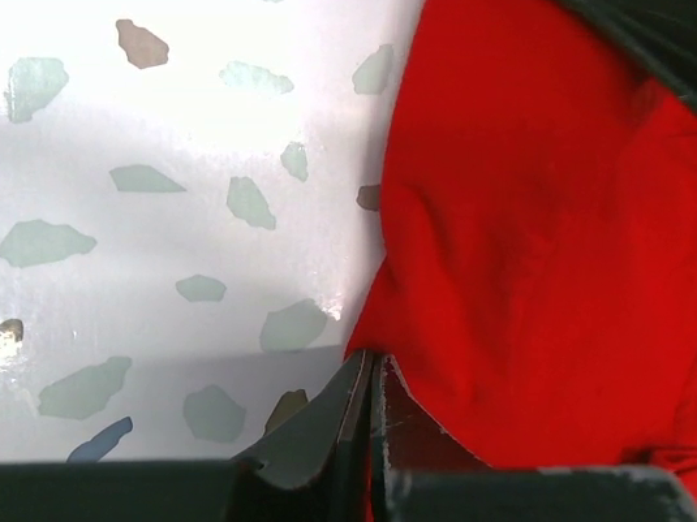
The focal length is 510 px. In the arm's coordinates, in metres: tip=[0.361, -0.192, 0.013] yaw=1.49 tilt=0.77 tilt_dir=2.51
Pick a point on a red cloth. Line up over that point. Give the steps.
Red cloth: pixel (590, 284)
Going straight down, the gripper lands at: (368, 359)
Error right in the image ≈ 0.089 m
Error up in the image ≈ 0.014 m
Image right, in the arm's axes = (cos(yaw), sin(yaw)) = (cos(1.49), sin(1.49)) = (0.081, 0.997)
Image up, in the arm's axes = (-sin(yaw), cos(yaw)) = (-0.997, 0.081)
Move = error right × image right + error up × image up = 0.089 × (0.081, 0.997) + 0.014 × (-0.997, 0.081) = (-0.007, 0.090) m
Target = tip + move = (0.361, -0.192) + (-0.007, 0.090) = (0.354, -0.102) m
Distance to move = √((-0.007)² + 0.090²) = 0.090 m
Lined up to begin with (within 0.02 m)? 0.090 ≥ 0.02, so no
